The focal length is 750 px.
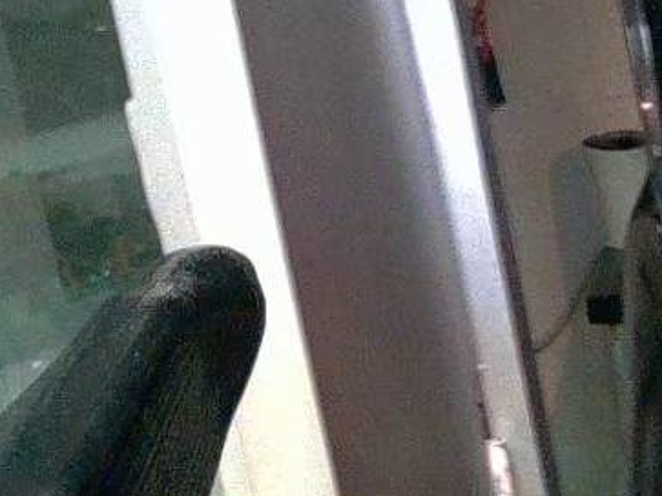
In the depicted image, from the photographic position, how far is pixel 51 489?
0.062 meters

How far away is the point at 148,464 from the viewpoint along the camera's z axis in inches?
2.73

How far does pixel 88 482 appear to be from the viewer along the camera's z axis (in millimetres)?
63

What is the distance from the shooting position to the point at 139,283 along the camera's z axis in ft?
0.289

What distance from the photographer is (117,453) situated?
0.213 ft

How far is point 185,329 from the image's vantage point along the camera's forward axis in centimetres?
7.8

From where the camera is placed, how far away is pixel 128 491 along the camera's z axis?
67mm

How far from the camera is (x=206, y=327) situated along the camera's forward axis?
3.29 inches
